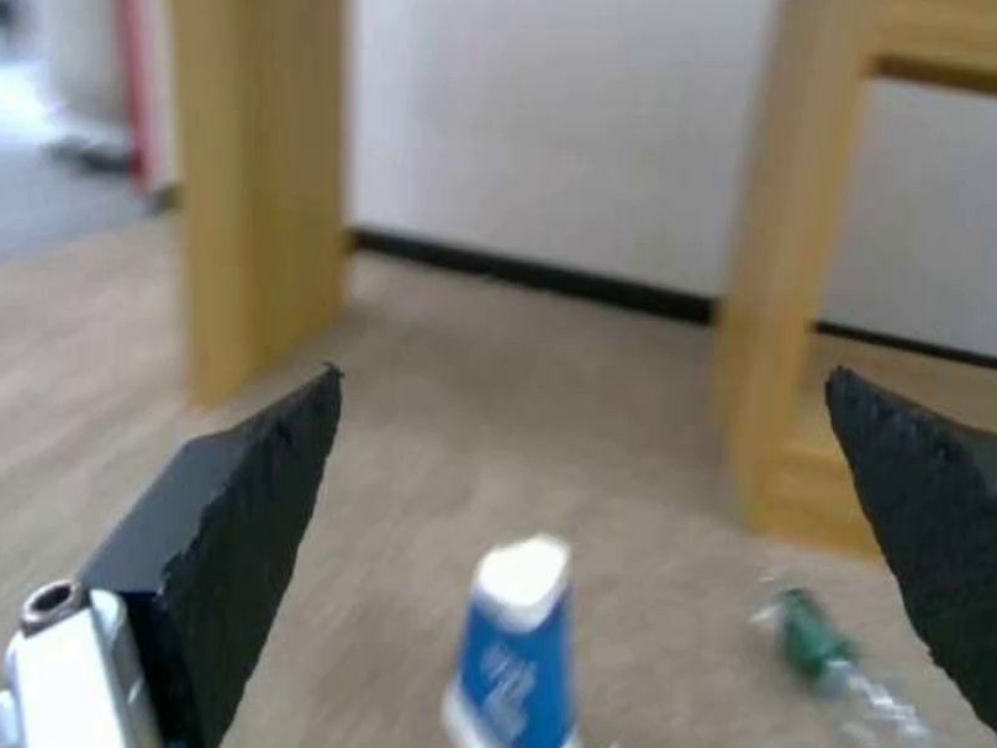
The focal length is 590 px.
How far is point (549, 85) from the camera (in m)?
1.198
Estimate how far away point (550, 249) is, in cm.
127.3
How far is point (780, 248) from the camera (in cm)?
68.8
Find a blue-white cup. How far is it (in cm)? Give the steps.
Position in the image: (510, 695)
Opposite edges: (458, 665), (569, 658)
Size in the image = √((569 − 458)² + (665 − 658)²) = 111 px
Real size ≈ 8.0 cm
Depth = focal length × real size / size in the image = 590 × 8.0 / 111 = 42.5 cm
